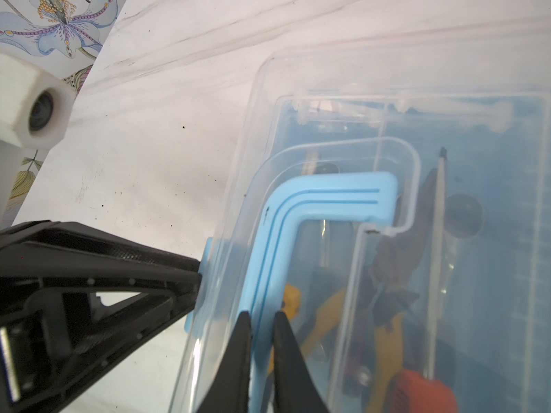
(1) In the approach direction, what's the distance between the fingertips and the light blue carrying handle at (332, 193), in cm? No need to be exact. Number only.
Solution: 3
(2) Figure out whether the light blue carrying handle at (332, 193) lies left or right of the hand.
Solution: right
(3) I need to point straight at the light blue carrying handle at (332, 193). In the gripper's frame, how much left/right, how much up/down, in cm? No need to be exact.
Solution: 3 to the right; 4 up
